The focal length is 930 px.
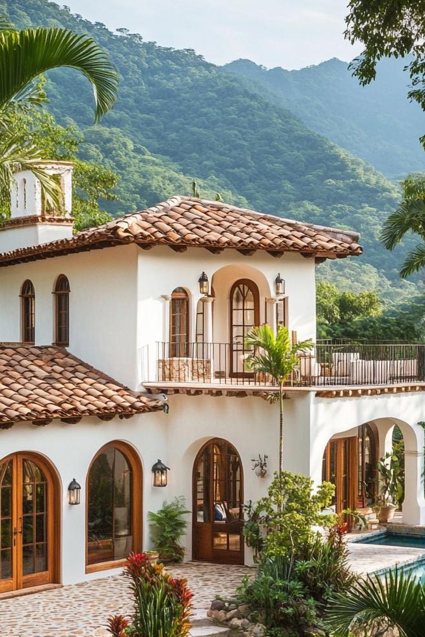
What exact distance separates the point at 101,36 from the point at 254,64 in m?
18.8

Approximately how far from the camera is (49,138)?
30355mm

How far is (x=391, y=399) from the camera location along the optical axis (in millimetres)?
19850

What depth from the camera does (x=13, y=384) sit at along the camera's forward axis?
633 inches

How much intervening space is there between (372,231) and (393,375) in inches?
1216

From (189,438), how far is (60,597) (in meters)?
4.10

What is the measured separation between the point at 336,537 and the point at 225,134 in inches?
1599

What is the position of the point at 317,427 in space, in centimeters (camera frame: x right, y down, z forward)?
(192, 201, 1705)

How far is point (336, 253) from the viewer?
19.0 meters

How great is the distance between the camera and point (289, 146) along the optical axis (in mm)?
52962

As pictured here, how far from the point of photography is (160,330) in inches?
709

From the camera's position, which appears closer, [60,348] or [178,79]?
[60,348]

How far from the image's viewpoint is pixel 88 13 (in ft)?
220

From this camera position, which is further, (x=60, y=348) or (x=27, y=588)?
(x=60, y=348)

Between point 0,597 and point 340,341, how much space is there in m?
22.0

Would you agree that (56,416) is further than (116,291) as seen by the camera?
No

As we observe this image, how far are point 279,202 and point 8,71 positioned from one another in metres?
39.4

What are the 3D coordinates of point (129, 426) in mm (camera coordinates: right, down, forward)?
(-1538, 2010, 17227)

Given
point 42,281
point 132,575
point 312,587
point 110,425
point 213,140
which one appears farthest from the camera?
point 213,140

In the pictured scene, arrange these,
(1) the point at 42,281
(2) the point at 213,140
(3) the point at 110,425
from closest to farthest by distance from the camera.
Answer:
(3) the point at 110,425, (1) the point at 42,281, (2) the point at 213,140

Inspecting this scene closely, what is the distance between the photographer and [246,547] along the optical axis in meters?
17.4

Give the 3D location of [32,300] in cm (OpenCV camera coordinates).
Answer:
(-410, -41, 2110)

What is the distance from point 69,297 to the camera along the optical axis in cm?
1927
